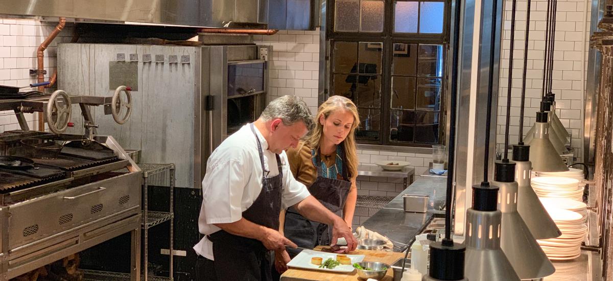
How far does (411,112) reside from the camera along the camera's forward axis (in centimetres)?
730

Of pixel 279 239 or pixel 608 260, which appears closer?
pixel 608 260

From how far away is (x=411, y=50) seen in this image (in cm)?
723

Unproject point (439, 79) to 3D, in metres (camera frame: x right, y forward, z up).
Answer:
(1.39, 7.17, 0.63)

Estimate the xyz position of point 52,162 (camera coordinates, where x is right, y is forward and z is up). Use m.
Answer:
(-1.63, 4.39, -0.14)

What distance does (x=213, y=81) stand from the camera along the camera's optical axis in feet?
19.2

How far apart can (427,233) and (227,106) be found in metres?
2.97

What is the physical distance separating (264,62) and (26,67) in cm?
237

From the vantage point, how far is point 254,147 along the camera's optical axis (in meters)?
3.46

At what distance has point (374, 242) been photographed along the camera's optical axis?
3682mm

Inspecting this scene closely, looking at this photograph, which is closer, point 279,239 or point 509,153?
point 279,239

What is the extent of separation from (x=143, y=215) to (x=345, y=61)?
291 cm

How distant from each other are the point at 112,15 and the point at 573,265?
3.05 meters

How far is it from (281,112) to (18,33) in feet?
9.68

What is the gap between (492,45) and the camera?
106 cm

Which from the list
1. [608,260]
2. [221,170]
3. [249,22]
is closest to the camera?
[608,260]

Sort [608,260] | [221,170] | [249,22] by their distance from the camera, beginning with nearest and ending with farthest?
[608,260]
[221,170]
[249,22]

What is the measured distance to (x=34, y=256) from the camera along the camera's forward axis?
13.3ft

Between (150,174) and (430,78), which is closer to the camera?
(150,174)

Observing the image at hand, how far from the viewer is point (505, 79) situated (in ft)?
22.9

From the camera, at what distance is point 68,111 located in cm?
424

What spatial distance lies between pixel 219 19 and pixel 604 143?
336cm

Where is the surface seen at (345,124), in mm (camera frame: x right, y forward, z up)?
(234, 4105, 93)
